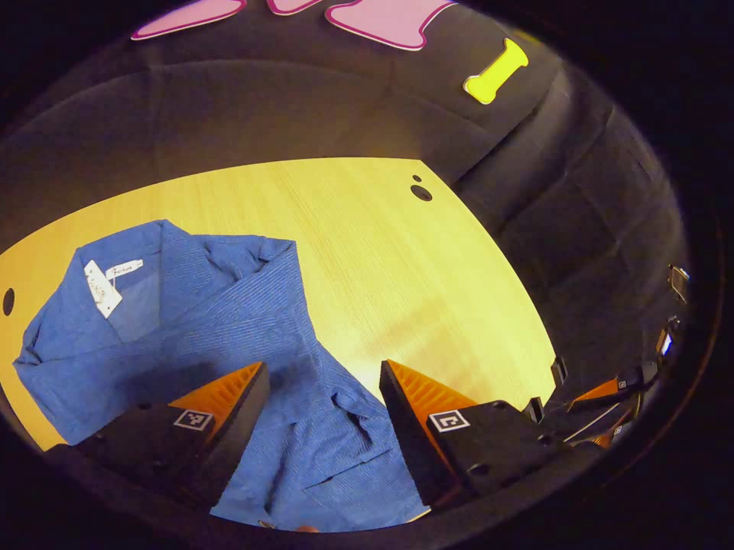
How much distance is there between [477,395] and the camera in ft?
1.027

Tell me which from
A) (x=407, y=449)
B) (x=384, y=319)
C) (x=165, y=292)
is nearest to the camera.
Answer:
(x=407, y=449)

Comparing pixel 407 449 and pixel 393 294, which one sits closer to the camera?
pixel 407 449

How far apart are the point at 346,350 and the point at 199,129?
0.372 m

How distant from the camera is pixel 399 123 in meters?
0.368

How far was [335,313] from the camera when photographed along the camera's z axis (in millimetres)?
293

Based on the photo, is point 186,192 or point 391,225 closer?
point 186,192

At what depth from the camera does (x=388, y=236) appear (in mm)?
394

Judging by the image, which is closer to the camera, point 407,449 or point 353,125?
point 407,449

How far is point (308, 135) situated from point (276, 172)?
92mm

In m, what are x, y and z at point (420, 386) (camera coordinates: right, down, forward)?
(0.030, 0.064, 0.112)

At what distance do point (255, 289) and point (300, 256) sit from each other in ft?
0.291

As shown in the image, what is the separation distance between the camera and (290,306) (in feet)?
0.842

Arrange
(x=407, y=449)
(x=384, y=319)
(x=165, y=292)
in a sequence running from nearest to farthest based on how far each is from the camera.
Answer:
(x=407, y=449)
(x=165, y=292)
(x=384, y=319)

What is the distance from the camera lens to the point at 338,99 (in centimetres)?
25.8

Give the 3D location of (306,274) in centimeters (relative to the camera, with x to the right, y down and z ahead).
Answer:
(-7.7, -0.1, 30.4)

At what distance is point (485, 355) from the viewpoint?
0.357 metres

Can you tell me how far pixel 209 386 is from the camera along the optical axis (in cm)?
9.2

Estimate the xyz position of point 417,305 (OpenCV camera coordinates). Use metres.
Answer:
(0.073, 0.050, 0.346)

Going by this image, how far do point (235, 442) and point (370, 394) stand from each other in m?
0.201

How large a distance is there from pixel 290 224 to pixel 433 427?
32.7cm

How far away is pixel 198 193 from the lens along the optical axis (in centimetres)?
28.4

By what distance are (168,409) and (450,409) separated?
0.118 m
